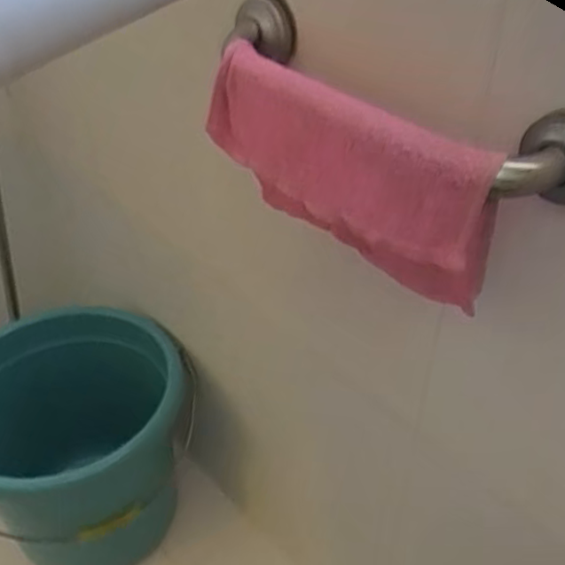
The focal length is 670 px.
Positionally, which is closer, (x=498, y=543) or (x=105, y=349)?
(x=498, y=543)

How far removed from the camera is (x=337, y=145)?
1.453 ft

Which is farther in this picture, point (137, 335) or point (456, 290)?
point (137, 335)

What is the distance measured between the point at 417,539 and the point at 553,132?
2.318 feet

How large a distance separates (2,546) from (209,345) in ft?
1.894

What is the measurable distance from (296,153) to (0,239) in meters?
0.895

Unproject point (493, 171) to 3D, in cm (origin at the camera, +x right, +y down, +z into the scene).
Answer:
(12.1, -6.3, 38.3)

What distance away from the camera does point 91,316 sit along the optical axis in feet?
3.521

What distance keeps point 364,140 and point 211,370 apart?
0.644 m

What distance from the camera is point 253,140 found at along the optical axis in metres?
0.516

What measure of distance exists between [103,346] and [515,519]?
2.134ft

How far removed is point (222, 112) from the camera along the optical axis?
0.528 meters

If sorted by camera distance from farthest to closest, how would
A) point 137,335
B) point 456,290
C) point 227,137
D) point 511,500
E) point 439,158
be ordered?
1. point 137,335
2. point 511,500
3. point 227,137
4. point 456,290
5. point 439,158

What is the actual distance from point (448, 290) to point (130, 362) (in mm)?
703

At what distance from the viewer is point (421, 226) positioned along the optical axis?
414mm

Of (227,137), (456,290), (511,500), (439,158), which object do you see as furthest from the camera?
(511,500)

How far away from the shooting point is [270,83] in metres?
0.460

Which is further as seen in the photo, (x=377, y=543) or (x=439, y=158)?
(x=377, y=543)

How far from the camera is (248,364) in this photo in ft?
3.123

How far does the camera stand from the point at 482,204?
0.395 m

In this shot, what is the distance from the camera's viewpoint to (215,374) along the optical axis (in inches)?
39.56

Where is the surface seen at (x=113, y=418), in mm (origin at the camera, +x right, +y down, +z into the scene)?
(-259, 207, 1022)

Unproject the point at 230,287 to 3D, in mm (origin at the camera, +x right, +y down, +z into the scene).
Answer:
(-69, 7, 882)
